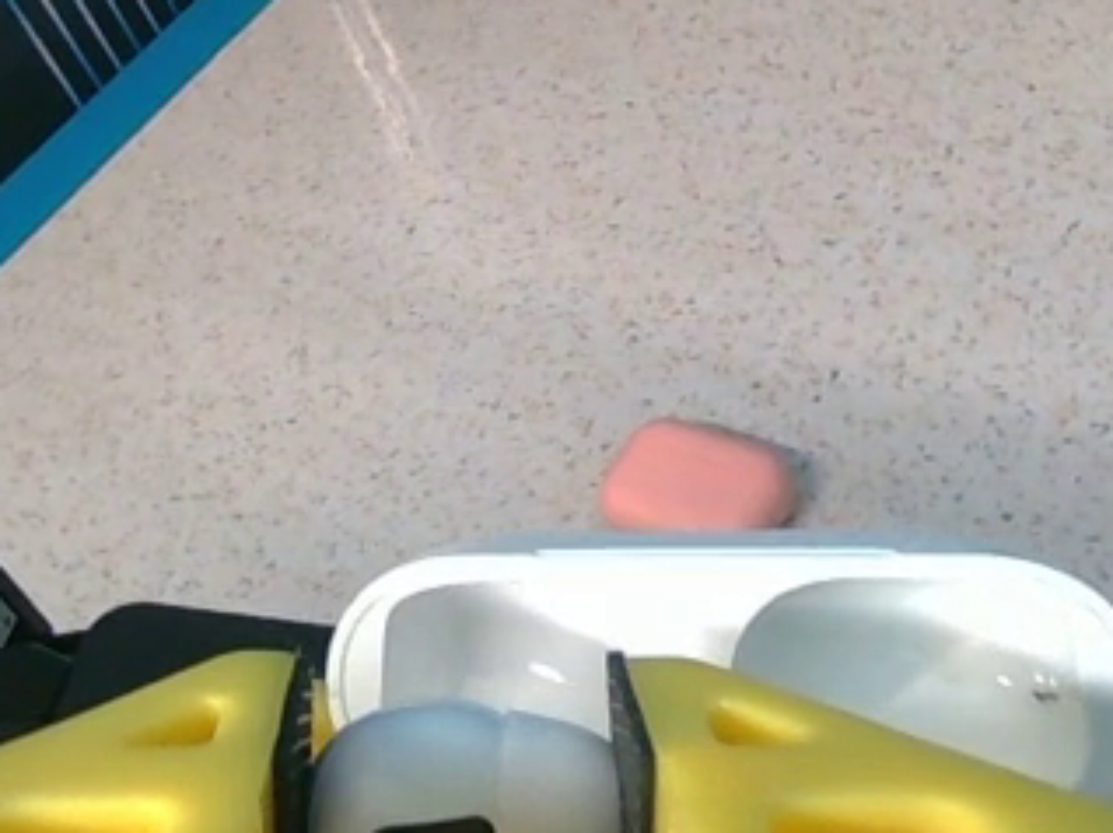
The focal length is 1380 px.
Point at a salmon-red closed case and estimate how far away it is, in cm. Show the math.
Pixel: (701, 477)
Opposite edges: (607, 474), (799, 474)
Apparent size = 799 − 607 = 192 px
True size ≈ 6.2 cm
Distance from the camera = focal length × true size / apparent size = 1380 × 6.2 / 192 = 44.6 cm
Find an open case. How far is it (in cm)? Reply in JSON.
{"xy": [859, 628], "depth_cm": 9.9}
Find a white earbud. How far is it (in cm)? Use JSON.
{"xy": [456, 810], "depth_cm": 8.2}
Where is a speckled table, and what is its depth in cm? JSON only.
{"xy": [894, 173], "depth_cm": 53.8}
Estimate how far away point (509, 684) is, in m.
0.107
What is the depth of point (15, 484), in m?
0.579
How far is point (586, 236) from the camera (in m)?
0.574
